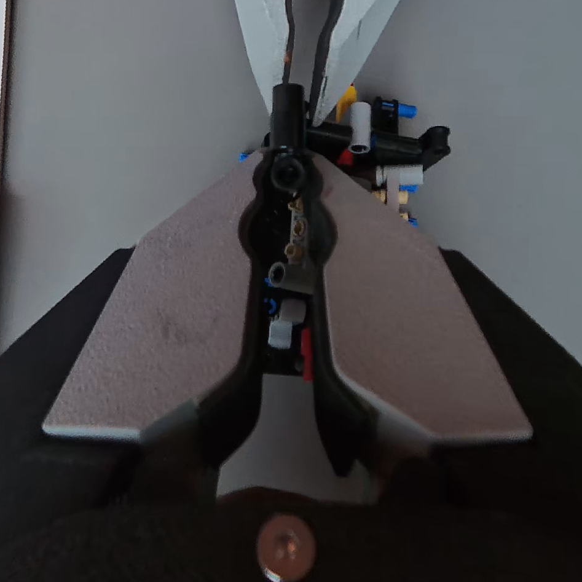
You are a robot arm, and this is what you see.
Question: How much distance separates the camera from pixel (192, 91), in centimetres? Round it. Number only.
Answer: 18

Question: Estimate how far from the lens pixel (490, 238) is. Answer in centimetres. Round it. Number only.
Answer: 21

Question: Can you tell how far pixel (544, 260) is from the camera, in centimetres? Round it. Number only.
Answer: 21

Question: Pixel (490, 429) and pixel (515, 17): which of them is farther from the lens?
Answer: pixel (515, 17)

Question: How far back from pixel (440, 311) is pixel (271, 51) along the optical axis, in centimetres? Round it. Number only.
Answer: 5

